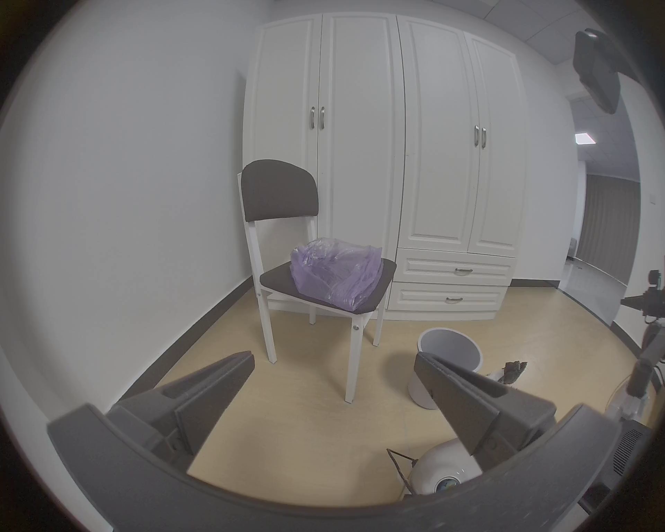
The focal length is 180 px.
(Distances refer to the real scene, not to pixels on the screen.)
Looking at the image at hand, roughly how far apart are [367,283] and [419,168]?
64.6cm

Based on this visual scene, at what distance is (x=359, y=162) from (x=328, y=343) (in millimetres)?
866

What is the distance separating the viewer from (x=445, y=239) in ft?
2.661

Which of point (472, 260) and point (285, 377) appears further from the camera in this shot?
point (472, 260)

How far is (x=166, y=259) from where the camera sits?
60.7 cm

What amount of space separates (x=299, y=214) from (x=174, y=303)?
706mm

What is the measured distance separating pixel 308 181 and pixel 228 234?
0.679 m

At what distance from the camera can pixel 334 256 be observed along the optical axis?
605 mm

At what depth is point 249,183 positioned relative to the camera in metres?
0.469

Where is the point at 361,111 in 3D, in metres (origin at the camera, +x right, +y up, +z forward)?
(0.133, 0.700, 0.646)

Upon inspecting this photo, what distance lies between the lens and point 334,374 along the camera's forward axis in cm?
67.2

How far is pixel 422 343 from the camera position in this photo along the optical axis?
56.5 centimetres

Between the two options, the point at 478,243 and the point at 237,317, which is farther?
the point at 237,317

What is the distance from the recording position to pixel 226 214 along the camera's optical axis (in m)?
1.010

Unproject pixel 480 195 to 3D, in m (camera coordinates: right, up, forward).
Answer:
(0.745, 0.359, 0.704)

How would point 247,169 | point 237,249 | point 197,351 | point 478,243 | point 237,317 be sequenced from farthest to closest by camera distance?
point 237,249 > point 237,317 > point 478,243 > point 197,351 > point 247,169

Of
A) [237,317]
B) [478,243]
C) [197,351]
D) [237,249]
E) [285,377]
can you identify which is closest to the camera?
[285,377]

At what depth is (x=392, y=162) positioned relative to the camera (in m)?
0.717

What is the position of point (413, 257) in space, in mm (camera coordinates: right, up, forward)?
(410, 45, 861)

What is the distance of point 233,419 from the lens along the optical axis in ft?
1.470

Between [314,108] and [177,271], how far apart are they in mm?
987

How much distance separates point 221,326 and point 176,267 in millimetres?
429
